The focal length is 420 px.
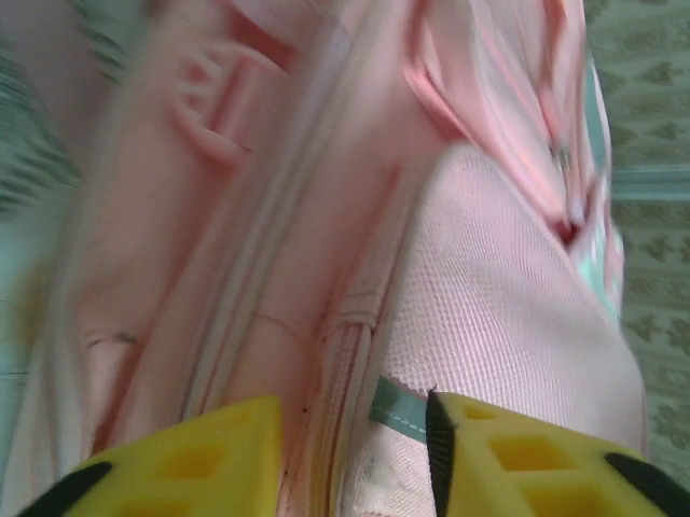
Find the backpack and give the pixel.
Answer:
[485,324]

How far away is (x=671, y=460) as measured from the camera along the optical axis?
624 mm

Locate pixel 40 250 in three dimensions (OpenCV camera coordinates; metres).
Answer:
(-0.105, -0.003, 0.142)

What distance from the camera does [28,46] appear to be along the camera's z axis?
134 millimetres

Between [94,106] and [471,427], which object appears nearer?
[471,427]

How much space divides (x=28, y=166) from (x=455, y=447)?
15.3 cm

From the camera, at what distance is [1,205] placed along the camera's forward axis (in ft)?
0.436

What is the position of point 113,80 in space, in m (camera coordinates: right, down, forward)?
(-0.086, -0.066, 0.153)

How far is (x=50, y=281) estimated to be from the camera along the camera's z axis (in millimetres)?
143

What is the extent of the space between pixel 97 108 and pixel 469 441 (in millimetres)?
161

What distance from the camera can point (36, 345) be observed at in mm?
142

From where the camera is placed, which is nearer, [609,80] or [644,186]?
[609,80]

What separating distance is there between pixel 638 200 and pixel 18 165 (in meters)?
0.897

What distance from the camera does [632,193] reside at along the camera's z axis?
0.753 metres

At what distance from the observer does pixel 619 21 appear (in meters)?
0.456

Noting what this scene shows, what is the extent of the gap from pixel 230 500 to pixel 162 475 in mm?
17

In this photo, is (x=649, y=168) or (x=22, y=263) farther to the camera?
(x=649, y=168)

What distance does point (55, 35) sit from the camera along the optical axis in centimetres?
13.9
